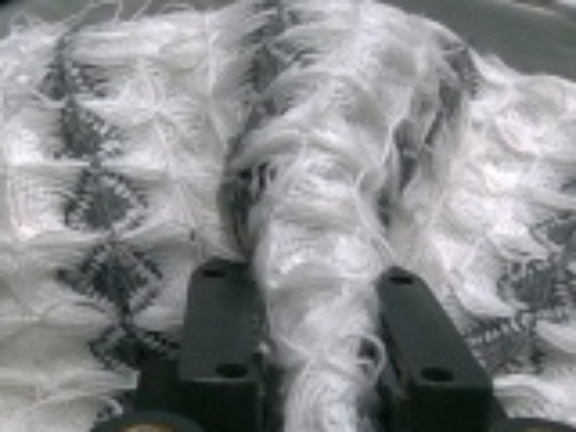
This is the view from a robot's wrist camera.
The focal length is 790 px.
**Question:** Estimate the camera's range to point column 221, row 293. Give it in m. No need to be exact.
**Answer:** 0.10 meters

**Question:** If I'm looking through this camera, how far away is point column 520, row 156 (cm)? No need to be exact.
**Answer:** 15 centimeters

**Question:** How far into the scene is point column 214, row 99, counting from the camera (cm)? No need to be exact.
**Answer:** 13 centimeters

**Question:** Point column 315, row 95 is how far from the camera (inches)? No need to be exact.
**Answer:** 5 inches

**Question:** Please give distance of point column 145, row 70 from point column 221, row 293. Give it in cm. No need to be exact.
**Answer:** 5 centimeters

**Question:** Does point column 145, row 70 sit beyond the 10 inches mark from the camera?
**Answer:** No

